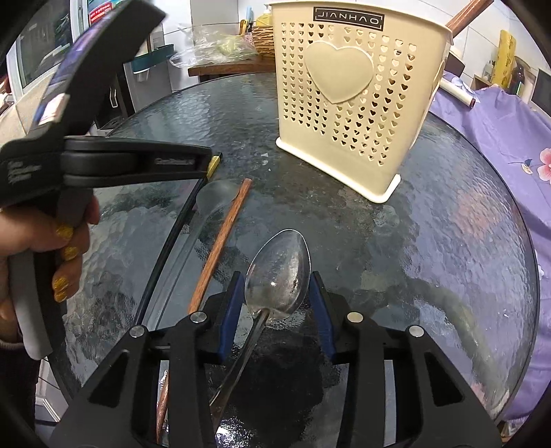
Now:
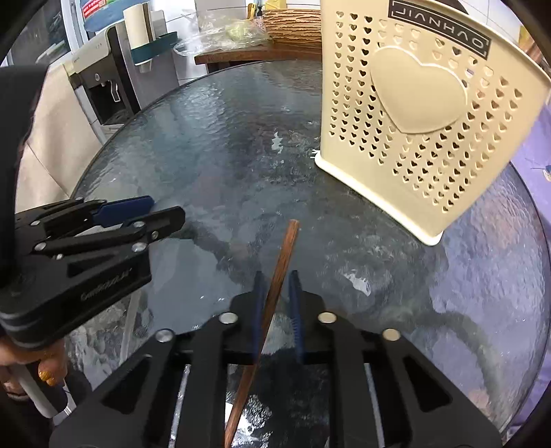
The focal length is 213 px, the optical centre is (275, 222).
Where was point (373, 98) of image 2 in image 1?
[309, 82]
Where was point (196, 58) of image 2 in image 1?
[190, 70]
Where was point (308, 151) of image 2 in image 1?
[274, 139]
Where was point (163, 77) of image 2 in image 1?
[158, 86]
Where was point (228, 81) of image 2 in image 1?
[216, 89]
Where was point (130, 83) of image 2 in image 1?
[128, 90]
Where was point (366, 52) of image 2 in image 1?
[301, 49]
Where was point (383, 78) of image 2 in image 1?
[314, 65]
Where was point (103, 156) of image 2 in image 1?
hidden
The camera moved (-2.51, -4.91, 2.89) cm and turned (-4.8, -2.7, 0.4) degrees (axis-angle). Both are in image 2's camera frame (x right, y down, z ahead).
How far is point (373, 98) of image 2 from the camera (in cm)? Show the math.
Same point in image 1: (309, 82)
Lens distortion: too large to triangulate
Depth by eye: about 10.2 cm
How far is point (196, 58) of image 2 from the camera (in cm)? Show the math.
Same point in image 1: (190, 70)
Lens distortion: too large to triangulate
Depth by eye: about 55.2 cm
